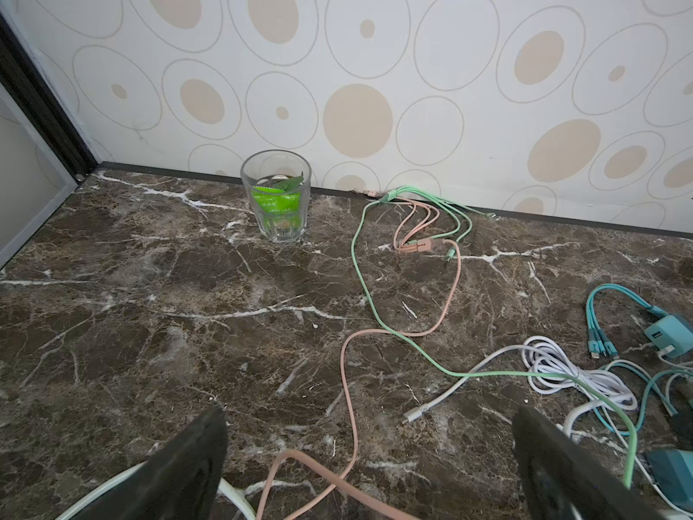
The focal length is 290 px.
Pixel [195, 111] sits 0.445 m from the camera.
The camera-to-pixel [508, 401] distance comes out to 0.306 m.
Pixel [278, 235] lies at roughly 0.407 m from the camera.
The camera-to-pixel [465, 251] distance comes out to 0.431 m.
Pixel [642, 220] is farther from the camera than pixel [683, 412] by 0.214 m.
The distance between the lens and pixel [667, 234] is 0.498 m.
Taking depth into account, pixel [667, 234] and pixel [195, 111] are 0.843 m apart.
